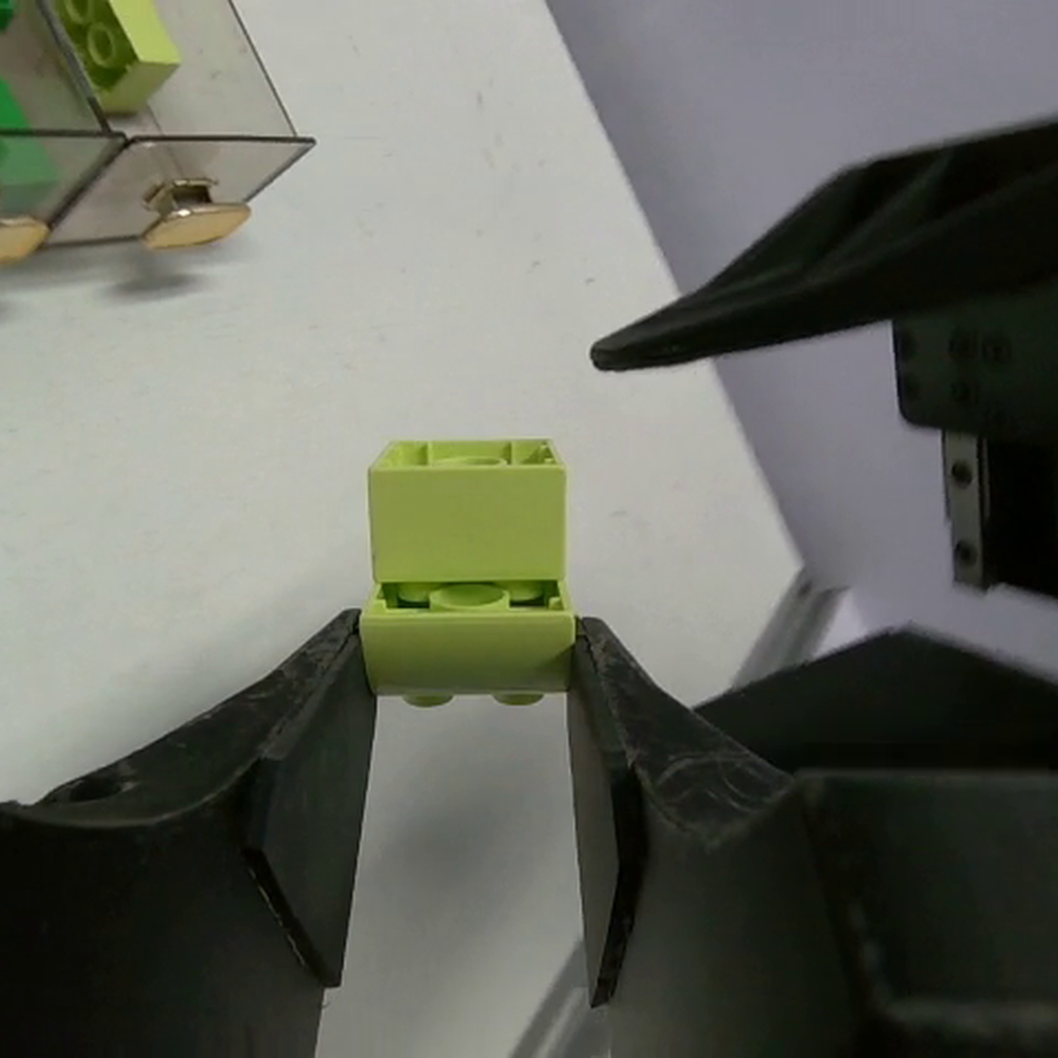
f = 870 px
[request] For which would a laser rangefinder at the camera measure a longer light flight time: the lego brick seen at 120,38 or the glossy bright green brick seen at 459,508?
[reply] the lego brick
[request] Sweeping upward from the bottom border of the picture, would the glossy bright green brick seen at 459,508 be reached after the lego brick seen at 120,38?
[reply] no
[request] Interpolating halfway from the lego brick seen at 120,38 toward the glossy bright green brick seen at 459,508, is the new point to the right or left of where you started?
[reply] right
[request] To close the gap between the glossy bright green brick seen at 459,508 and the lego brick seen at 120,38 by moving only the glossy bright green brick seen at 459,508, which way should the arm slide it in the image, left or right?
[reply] left
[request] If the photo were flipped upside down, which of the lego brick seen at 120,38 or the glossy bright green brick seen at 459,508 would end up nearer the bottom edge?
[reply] the lego brick
